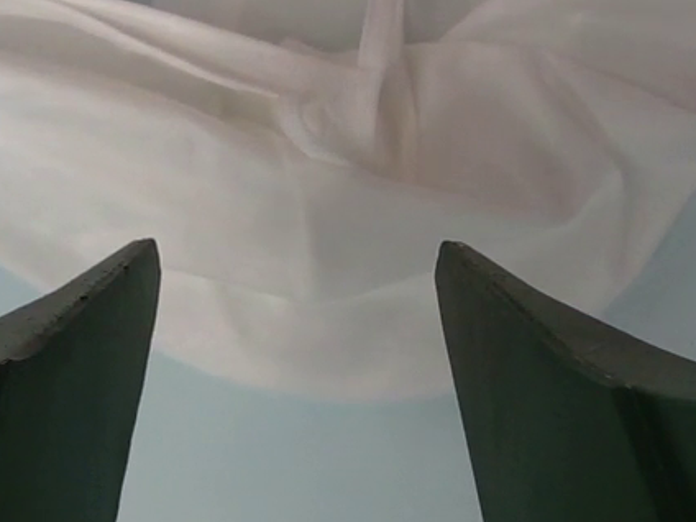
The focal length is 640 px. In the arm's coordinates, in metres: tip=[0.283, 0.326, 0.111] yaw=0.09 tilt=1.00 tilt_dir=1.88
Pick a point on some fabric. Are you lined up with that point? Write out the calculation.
Fabric: pixel (467, 40)
Where the gripper would land if it went straight down: (362, 250)
Gap right in the image ~ 0.034 m
Gap up in the image ~ 0.072 m
Image right, in the arm's axes = (cos(yaw), sin(yaw)) = (cos(0.09), sin(0.09)) = (0.996, 0.090)
Image up, in the arm's axes = (-sin(yaw), cos(yaw)) = (-0.090, 0.996)
Move = gap right * image right + gap up * image up = 0.034 * (0.996, 0.090) + 0.072 * (-0.090, 0.996) = (0.027, 0.075) m
Goal = tip + move = (0.283, 0.326) + (0.027, 0.075) = (0.310, 0.401) m
Distance to move = sqrt(0.027**2 + 0.075**2) = 0.080 m
Lined up (within 0.02 m)? 0.080 >= 0.02, so no
